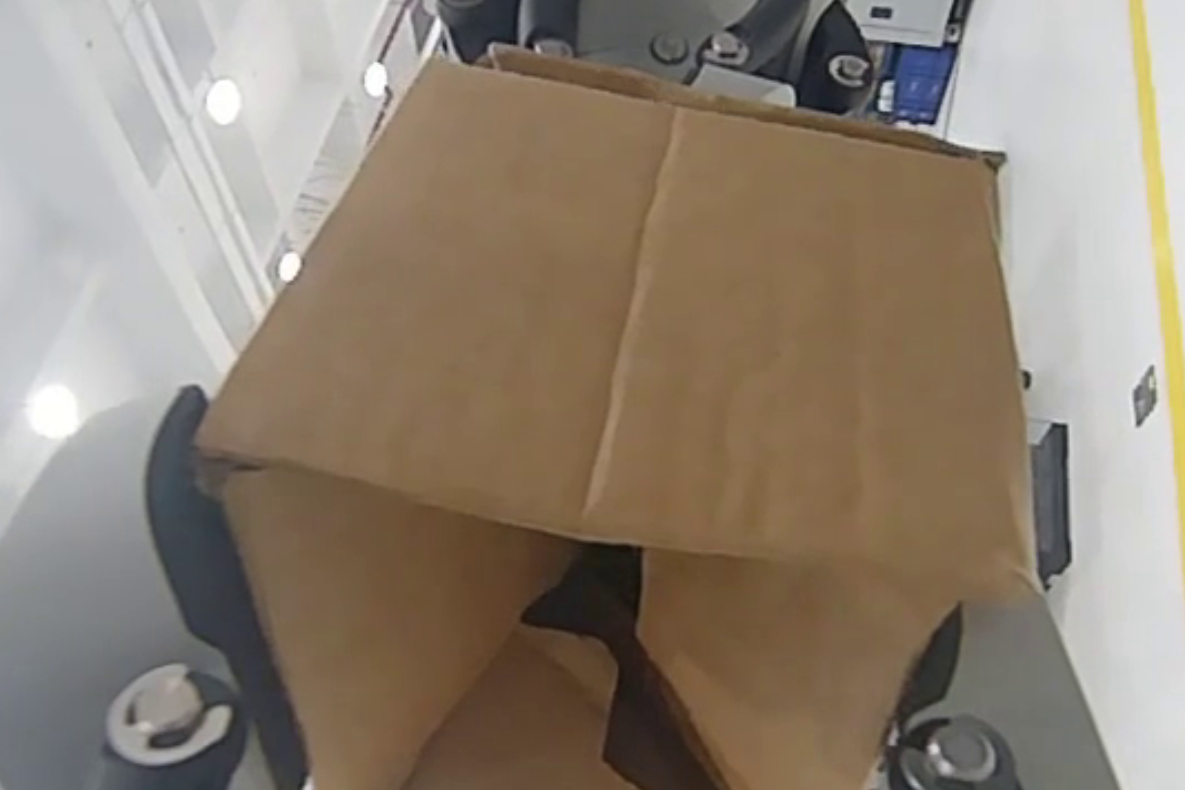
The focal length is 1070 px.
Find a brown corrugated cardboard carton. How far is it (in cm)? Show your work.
Pixel: (583, 319)
Edge pixels: (217, 403), (1032, 577)
Size in the image = √((1032 − 217)² + (577 − 403)²) = 833 px
Actual size ≈ 7.8 cm
Distance = focal length × actual size ÷ size in the image = 1070 × 7.8 ÷ 833 = 10.0 cm
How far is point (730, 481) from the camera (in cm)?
9.8
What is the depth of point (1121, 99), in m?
3.10
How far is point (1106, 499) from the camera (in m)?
2.79
